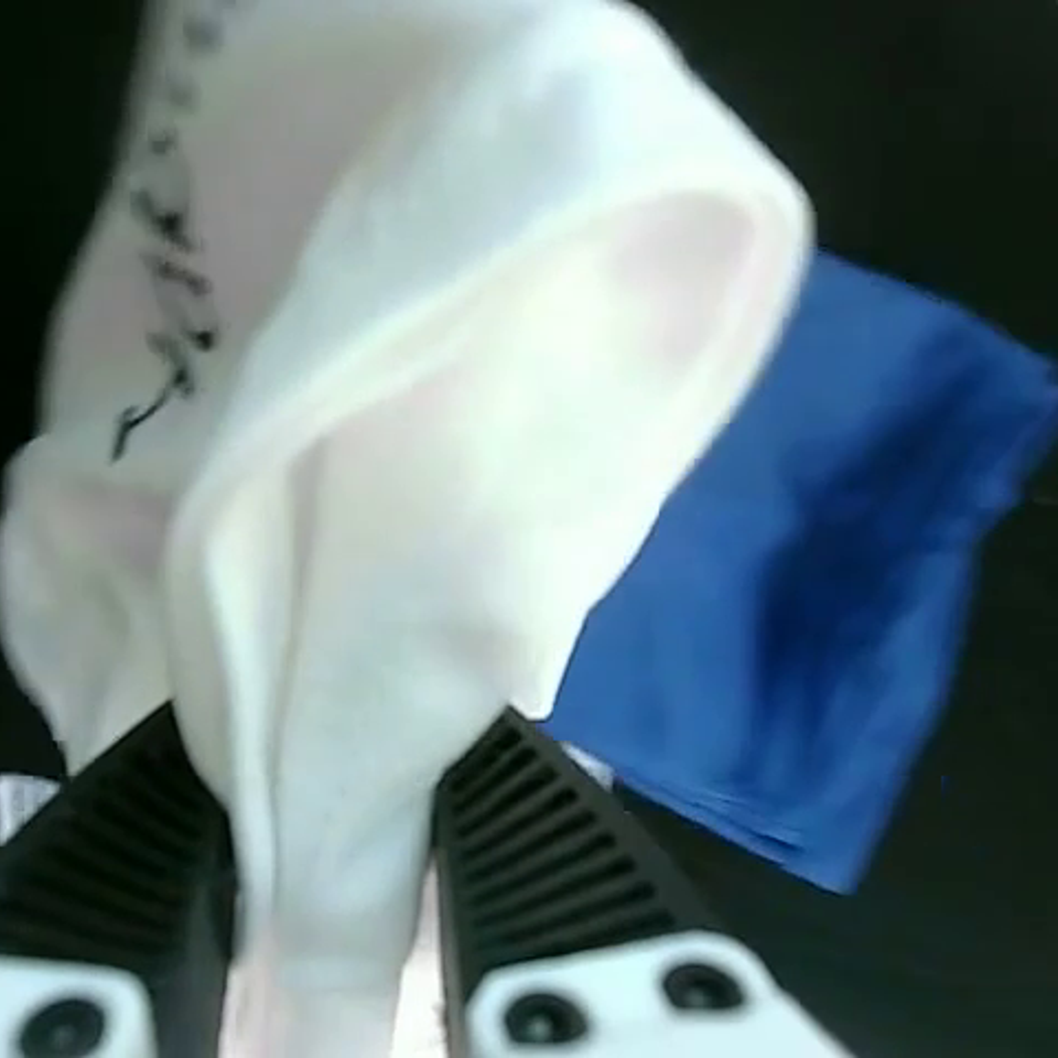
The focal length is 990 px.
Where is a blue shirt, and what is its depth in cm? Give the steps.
Pixel: (818, 640)
Edge pixels: (691, 818), (938, 299)
Size in pixels = √((938 - 691)² + (818 - 299)²) = 575 px
Real size ≈ 16.4 cm
Depth = focal length · real size / size in pixels = 990 · 16.4 / 575 = 28.2 cm
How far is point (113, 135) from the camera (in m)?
0.252
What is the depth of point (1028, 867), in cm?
30.8
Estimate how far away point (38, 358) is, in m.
0.251
